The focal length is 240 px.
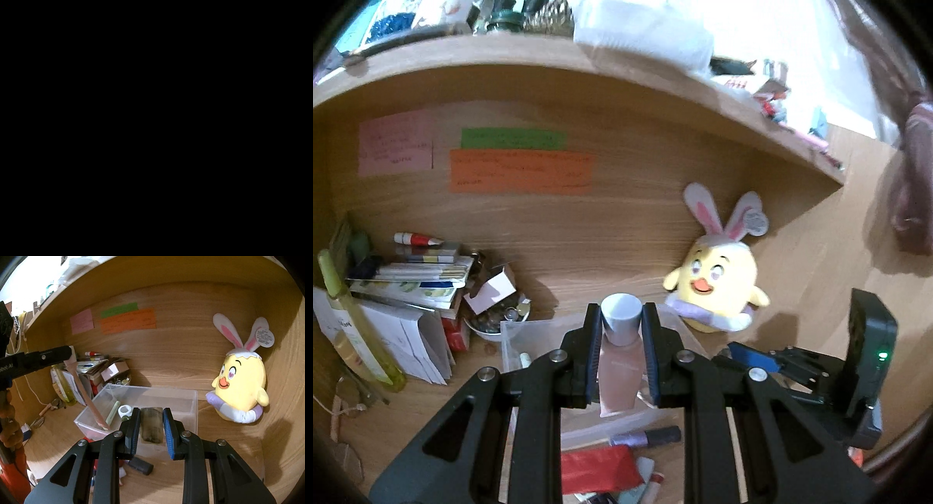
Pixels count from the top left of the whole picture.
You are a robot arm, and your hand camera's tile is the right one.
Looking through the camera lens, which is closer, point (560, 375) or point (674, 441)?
point (560, 375)

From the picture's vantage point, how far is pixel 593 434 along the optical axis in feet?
0.66

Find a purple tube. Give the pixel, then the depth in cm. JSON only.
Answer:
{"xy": [646, 437], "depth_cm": 22.2}

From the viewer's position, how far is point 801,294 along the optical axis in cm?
33.1

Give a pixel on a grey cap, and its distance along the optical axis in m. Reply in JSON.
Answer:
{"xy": [622, 317], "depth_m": 0.111}

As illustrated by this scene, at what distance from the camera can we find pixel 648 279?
1.614ft

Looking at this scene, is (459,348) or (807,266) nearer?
(459,348)

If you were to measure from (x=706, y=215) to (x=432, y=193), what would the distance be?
45.4 centimetres

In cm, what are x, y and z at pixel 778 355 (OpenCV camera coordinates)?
(14.9, 10.0, 17.6)

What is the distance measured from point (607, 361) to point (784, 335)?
1.353 ft

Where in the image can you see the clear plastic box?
(514, 341)

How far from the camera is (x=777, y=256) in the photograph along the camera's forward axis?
0.38 metres

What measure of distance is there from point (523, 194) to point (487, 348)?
24.3 cm

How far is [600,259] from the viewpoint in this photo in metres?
0.42

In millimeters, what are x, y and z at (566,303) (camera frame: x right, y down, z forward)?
(-107, 102, 439)

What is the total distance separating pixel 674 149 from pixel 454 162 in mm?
337

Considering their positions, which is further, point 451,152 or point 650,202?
point 650,202

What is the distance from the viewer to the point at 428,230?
0.27 m

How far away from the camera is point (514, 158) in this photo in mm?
284

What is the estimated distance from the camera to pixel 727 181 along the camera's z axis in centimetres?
43.5
